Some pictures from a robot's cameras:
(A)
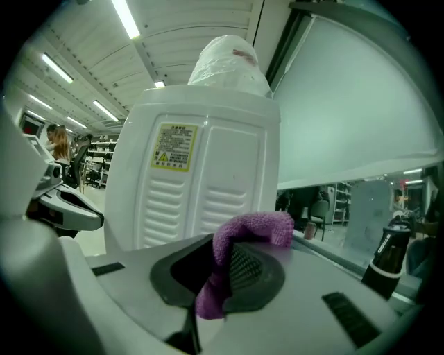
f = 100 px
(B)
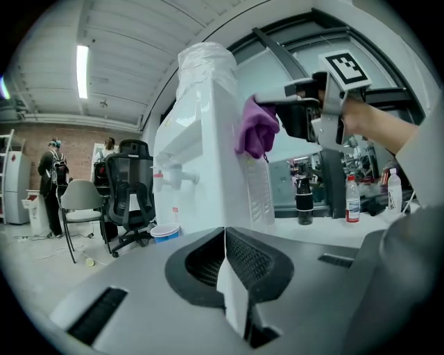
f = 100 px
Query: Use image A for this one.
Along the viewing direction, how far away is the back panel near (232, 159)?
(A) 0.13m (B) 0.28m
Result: A
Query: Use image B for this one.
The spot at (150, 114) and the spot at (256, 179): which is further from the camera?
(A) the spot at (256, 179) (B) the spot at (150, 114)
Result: B
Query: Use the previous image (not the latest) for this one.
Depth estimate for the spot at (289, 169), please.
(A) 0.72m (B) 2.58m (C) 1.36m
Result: A
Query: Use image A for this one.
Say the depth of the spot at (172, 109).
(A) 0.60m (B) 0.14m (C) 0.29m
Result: B
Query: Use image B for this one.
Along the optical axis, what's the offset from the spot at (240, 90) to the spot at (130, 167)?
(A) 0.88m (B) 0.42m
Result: B
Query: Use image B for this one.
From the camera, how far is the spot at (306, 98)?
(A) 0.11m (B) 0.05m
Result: A
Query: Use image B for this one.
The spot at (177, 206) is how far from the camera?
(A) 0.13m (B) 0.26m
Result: B
